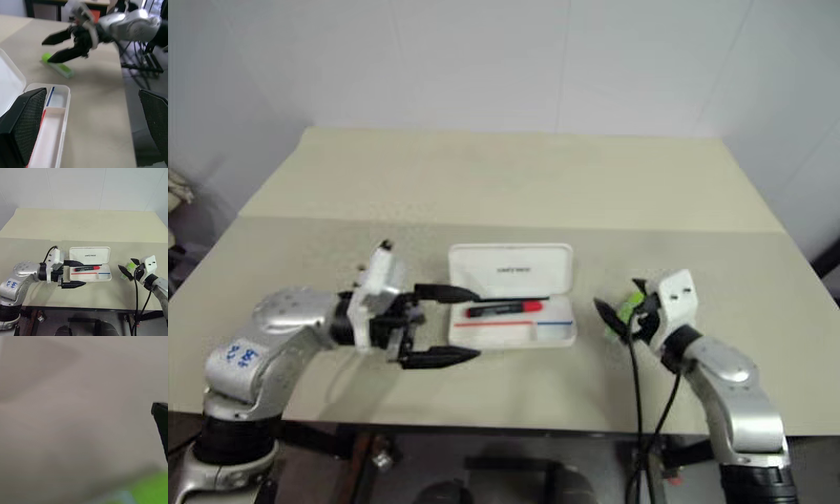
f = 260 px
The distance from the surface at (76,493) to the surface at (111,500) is 18 millimeters.
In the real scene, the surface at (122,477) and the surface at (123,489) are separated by 6 millimeters, point to point.
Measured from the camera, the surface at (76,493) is 140 millimeters away.
